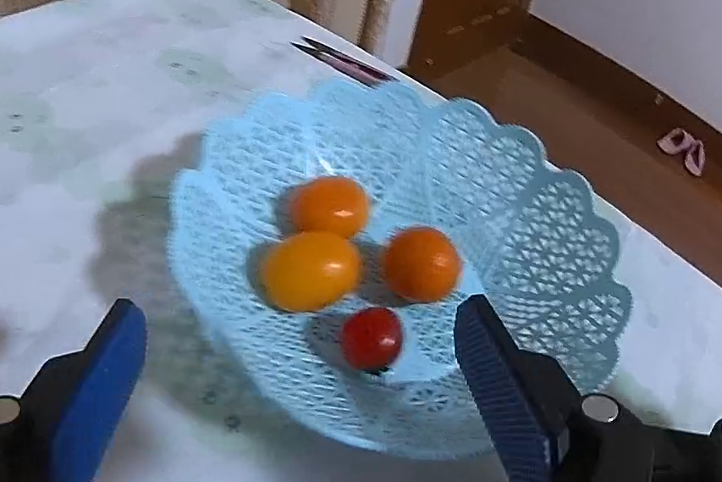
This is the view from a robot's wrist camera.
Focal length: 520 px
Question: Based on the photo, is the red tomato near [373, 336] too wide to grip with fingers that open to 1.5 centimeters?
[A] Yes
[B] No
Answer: [A]

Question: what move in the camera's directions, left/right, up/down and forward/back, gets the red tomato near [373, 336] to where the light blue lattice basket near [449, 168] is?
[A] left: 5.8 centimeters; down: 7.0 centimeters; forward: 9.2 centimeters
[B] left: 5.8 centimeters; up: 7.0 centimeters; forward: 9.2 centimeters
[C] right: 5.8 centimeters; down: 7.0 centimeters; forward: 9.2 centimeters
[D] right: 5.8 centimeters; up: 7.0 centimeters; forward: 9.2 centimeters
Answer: [D]

